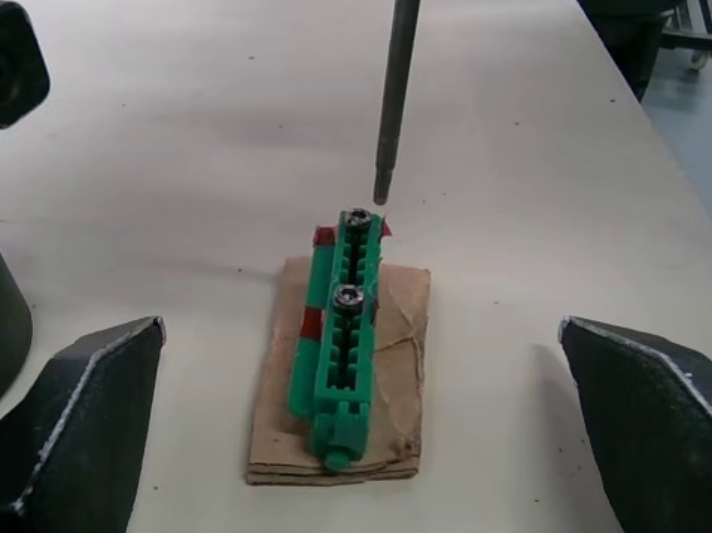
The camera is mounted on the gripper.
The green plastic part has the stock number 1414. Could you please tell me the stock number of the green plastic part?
Stock number 1414
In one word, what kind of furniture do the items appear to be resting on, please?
Table
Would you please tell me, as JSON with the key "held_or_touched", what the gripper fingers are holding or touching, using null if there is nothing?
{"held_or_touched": null}
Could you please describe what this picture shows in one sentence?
A green plastic part with two metal screws and bits of red tape rests on a piece of brown cardboard on a pale surface, with a thin dark metal rod above it and dark gripper fingers at either side.
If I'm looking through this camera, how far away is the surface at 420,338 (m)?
0.112m
